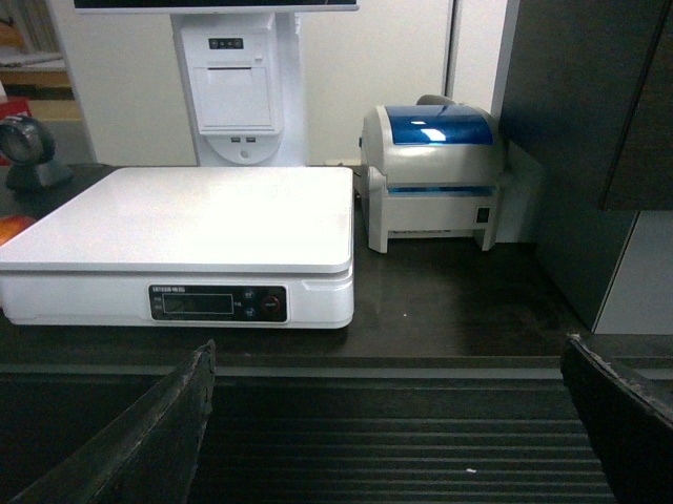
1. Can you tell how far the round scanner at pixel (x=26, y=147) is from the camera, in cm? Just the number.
76.7
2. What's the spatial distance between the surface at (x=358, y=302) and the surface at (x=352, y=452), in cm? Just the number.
16.7
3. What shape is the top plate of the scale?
The top plate is a flat rectangle with rounded corners.
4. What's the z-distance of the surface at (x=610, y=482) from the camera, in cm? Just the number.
8.5
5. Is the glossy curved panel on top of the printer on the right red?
No, it's blue.
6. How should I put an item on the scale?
Set it down gently, near the middle.
